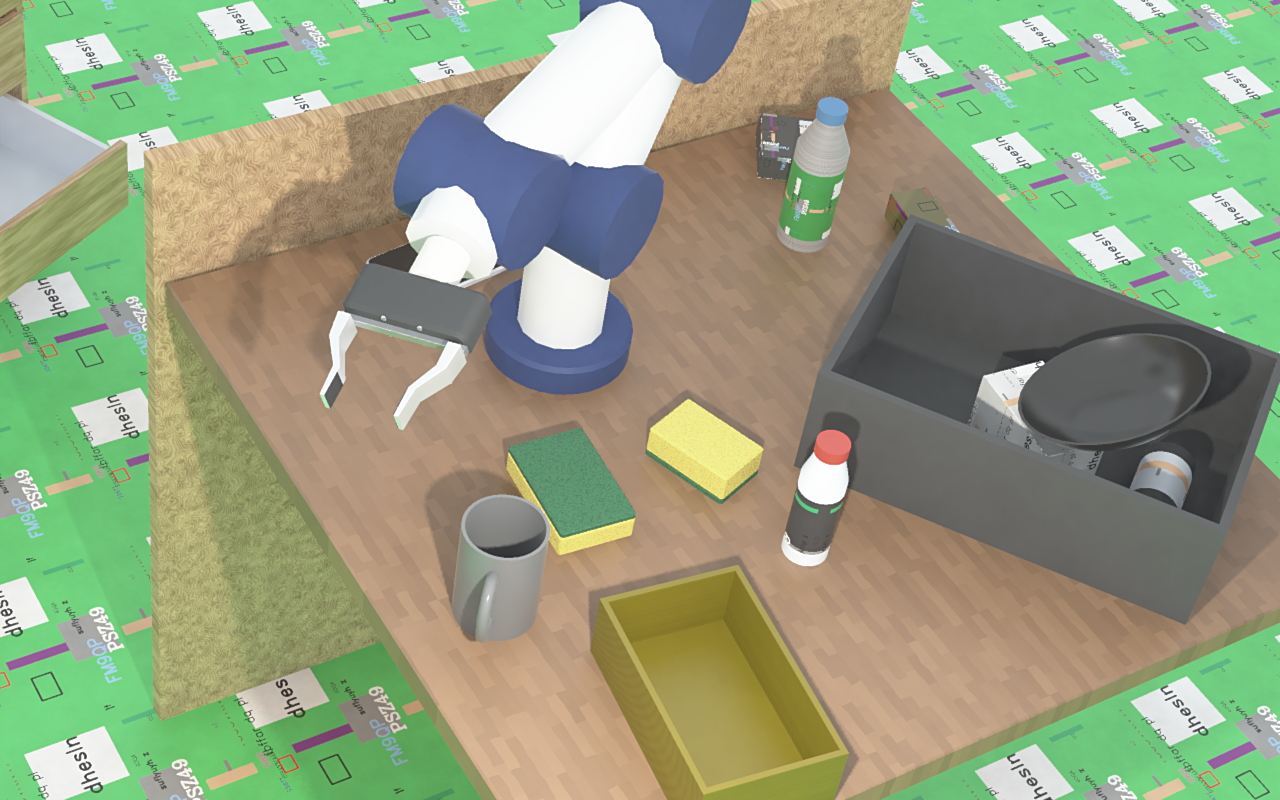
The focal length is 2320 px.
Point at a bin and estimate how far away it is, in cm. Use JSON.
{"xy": [715, 693], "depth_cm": 193.9}
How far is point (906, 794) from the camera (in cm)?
275.2
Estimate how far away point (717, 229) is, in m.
2.378
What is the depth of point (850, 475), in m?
2.126
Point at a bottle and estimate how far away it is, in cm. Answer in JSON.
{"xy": [815, 179], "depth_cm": 230.4}
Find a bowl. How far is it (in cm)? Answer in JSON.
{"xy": [1115, 391], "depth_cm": 214.1}
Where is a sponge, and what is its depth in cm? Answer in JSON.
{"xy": [704, 451], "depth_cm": 209.6}
